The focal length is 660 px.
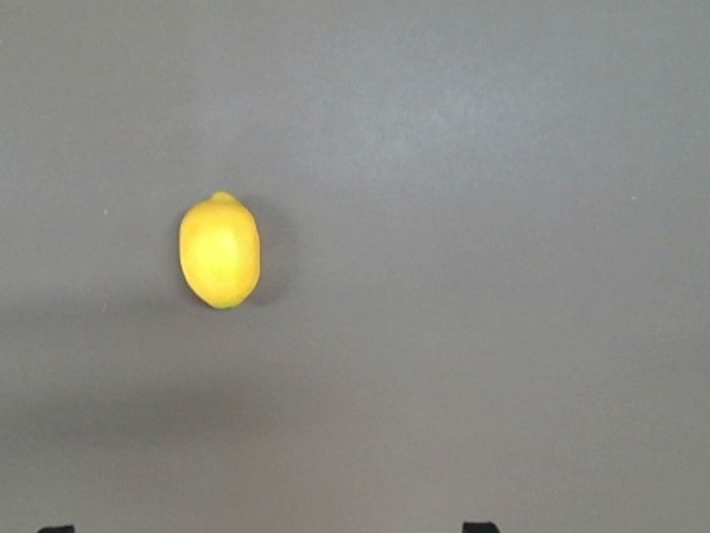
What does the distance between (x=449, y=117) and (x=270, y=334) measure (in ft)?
0.776

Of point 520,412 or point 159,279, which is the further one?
point 520,412

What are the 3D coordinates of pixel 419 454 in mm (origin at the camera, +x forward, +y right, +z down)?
(585, 57, 169)

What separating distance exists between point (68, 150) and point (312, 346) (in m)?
0.262

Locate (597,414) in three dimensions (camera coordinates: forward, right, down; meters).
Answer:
(0.593, 0.217, 0.133)

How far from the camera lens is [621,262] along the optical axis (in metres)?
0.578

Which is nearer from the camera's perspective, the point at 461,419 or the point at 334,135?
the point at 334,135

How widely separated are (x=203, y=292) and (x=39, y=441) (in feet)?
0.707

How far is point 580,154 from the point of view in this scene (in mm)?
564

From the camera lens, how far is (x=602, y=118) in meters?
0.562

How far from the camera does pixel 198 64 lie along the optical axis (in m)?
0.530

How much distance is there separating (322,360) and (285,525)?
16.0cm

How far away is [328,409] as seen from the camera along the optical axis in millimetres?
573

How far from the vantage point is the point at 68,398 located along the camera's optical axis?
21.74 inches

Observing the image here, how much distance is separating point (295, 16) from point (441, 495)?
43.3 centimetres

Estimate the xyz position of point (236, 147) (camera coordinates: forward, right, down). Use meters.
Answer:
(0.540, -0.098, -0.098)

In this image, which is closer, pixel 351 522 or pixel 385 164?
pixel 385 164

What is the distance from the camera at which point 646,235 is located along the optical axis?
0.577 metres

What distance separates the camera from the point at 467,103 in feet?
1.809

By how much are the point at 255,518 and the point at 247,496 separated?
0.075ft

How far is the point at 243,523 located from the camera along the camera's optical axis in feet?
1.900
